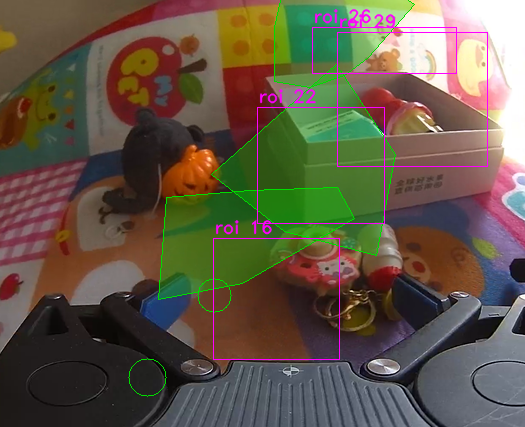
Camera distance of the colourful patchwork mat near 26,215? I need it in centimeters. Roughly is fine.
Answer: 29
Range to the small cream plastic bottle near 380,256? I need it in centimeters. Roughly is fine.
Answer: 18
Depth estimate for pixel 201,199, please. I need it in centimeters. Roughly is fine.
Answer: 27
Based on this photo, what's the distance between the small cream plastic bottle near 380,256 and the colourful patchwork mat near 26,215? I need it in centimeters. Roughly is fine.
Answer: 36
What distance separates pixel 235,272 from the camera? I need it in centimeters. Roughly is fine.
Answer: 21
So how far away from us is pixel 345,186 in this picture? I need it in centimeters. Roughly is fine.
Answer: 23
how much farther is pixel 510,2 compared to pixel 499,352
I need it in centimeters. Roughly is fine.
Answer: 123
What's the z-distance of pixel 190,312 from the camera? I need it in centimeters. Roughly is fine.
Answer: 19
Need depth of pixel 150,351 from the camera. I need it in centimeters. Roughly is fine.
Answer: 7
